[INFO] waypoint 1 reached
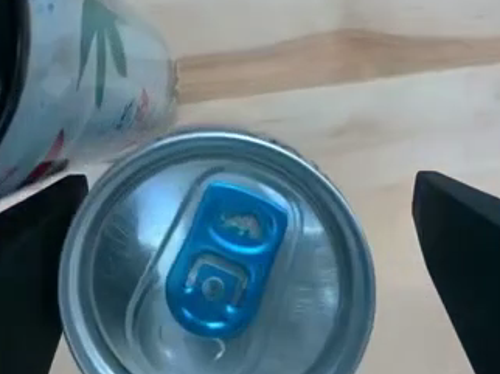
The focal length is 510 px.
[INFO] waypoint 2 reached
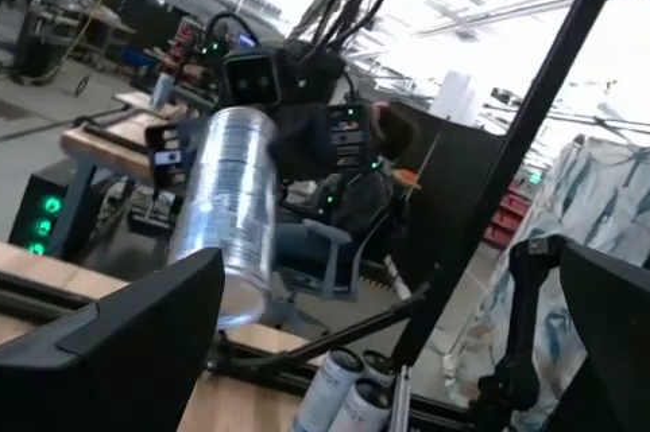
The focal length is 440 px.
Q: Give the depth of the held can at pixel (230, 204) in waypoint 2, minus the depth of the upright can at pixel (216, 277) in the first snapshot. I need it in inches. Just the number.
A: 5.5
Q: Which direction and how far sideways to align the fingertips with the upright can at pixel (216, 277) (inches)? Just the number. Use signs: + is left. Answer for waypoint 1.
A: +0.3
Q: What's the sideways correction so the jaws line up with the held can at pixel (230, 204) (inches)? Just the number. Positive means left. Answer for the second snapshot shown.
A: +2.9
